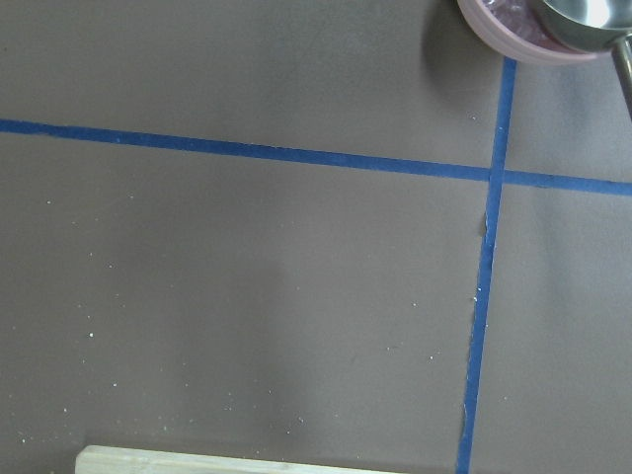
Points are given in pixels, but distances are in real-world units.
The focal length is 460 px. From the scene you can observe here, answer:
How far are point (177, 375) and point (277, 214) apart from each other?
146 mm

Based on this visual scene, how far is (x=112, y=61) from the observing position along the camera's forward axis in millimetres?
344

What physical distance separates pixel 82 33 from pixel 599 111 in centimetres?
39.6

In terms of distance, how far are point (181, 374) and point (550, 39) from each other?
0.34 meters

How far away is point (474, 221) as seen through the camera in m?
0.35

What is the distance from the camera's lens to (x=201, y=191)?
347 millimetres

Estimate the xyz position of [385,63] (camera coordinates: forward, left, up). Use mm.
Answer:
(345, -52, 130)

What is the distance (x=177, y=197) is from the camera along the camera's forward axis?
0.35 meters

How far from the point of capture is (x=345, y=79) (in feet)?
1.13

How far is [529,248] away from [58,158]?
0.36m

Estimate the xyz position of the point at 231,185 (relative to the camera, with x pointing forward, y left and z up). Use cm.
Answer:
(34.7, 6.5, 3.8)

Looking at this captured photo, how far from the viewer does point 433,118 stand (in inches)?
13.61

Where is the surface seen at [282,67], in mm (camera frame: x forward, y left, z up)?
(345, 26, 127)

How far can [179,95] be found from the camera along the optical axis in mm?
345

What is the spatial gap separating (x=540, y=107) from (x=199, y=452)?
0.37 m

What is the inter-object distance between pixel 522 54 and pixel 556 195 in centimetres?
11.3

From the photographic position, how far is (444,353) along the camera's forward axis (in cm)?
35.1

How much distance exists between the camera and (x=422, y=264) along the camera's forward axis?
1.144ft
